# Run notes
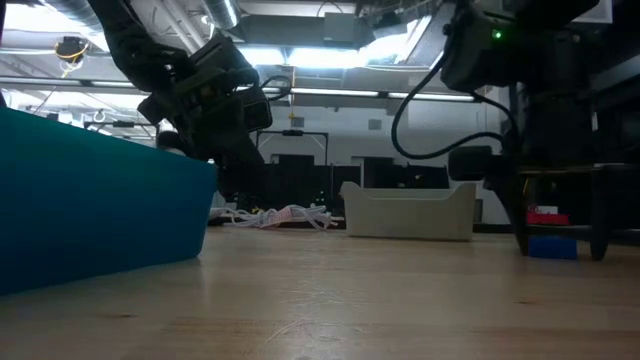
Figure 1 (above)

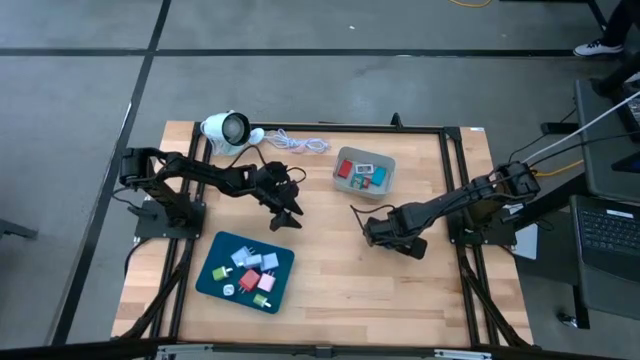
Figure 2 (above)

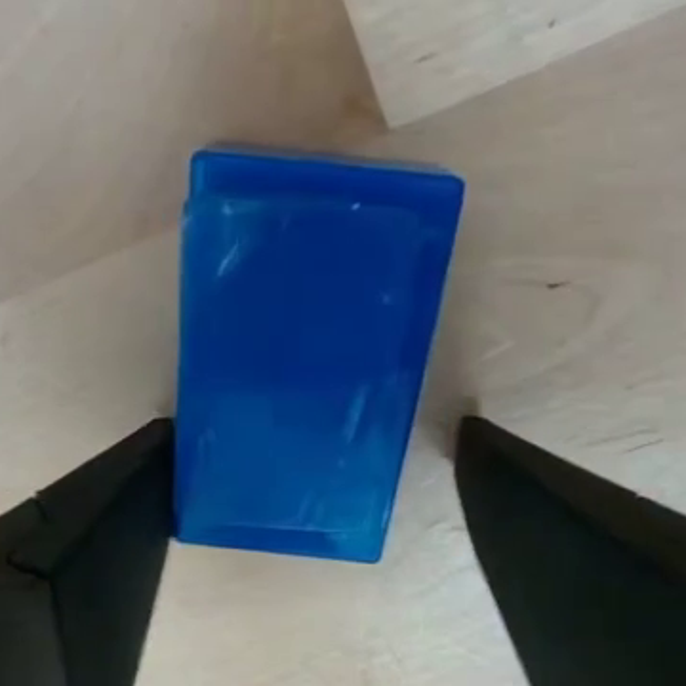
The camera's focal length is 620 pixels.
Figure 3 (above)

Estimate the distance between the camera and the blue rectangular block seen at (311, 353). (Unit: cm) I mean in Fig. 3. about 7.8 cm
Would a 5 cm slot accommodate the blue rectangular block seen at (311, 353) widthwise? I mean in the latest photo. yes
